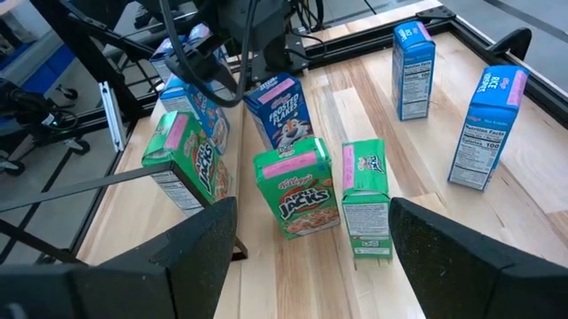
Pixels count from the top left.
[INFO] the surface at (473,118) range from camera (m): 0.282
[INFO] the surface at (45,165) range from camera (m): 2.297
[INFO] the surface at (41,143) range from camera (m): 0.719
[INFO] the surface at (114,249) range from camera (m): 0.412
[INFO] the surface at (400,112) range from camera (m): 0.449
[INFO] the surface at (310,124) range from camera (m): 0.450
